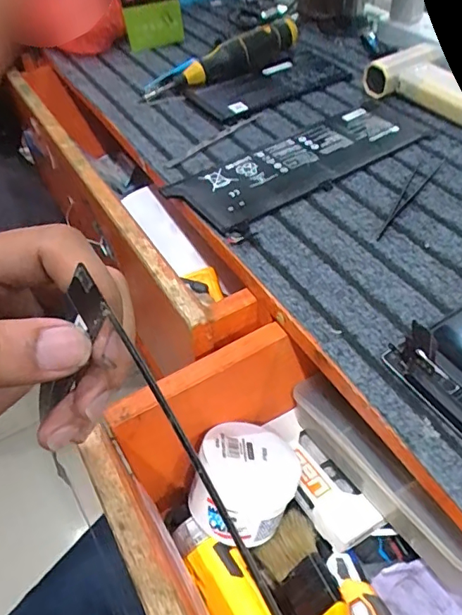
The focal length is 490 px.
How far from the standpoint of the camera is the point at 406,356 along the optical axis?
0.945ft

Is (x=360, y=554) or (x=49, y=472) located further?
(x=49, y=472)

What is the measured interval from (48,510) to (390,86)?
1001 millimetres

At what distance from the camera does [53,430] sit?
183mm

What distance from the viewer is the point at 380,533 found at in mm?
384

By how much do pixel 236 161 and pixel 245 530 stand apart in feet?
1.068

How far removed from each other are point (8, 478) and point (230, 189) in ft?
3.072

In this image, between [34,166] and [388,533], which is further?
[34,166]

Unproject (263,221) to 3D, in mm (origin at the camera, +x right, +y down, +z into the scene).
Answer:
(27, -73, 415)

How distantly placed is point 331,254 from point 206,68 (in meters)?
0.338

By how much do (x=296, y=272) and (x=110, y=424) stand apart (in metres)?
0.174

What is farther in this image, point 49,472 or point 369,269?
point 49,472

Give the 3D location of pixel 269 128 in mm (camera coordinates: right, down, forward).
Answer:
(40, -188, 516)

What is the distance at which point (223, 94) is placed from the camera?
572mm

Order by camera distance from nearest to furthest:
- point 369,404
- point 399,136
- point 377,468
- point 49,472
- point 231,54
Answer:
point 369,404, point 377,468, point 399,136, point 231,54, point 49,472

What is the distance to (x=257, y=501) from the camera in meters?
0.353

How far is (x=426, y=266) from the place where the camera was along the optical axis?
0.370 meters

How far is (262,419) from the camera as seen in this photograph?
0.431 m

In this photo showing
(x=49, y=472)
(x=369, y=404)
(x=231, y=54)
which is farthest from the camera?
(x=49, y=472)

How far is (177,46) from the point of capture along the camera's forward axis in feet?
2.309

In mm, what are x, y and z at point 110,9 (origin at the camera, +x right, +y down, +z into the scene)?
(-220, -542, 893)

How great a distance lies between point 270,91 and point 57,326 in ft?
1.649

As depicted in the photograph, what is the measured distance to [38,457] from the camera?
109.7cm
